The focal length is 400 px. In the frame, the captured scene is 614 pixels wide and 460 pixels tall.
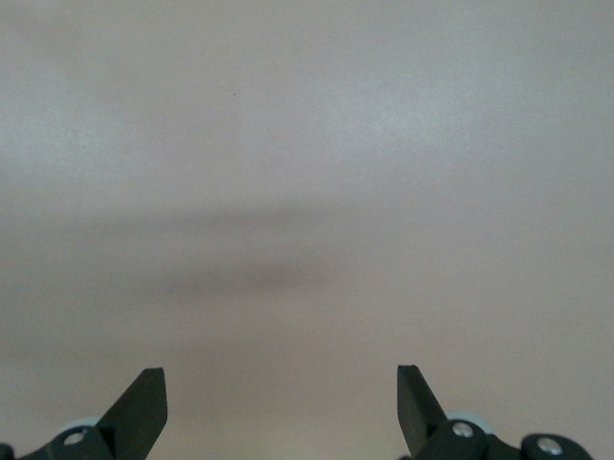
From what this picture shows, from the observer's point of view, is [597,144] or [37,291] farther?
[37,291]

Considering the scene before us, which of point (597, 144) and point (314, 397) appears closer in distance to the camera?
point (597, 144)

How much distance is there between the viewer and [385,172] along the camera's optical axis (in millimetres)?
578

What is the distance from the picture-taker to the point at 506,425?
0.65 meters

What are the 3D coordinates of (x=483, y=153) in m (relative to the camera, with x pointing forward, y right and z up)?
(0.564, 0.253, 0.111)

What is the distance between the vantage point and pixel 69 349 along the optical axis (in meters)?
0.67

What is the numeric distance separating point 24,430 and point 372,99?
83.0 cm

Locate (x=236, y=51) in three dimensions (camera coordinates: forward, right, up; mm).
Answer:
(558, -100, 255)

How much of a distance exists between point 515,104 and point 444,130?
4.07 inches

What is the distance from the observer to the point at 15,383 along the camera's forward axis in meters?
0.69

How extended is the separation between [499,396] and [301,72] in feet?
1.95

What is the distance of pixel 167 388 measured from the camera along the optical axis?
26.49 inches

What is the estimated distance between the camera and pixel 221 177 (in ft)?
1.95

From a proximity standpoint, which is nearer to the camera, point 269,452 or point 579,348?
point 579,348

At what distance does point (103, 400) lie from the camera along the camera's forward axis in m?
0.69

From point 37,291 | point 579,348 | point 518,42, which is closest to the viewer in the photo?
point 518,42

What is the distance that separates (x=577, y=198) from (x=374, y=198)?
0.29 m

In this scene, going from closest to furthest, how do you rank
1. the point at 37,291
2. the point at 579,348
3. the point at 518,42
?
the point at 518,42
the point at 579,348
the point at 37,291

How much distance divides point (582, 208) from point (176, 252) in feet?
2.02

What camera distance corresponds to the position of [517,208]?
1.889 ft

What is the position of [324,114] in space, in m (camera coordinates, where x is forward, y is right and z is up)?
(0.567, 0.025, 0.167)

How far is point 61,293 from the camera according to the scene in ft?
2.13

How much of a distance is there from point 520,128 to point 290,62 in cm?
34.0
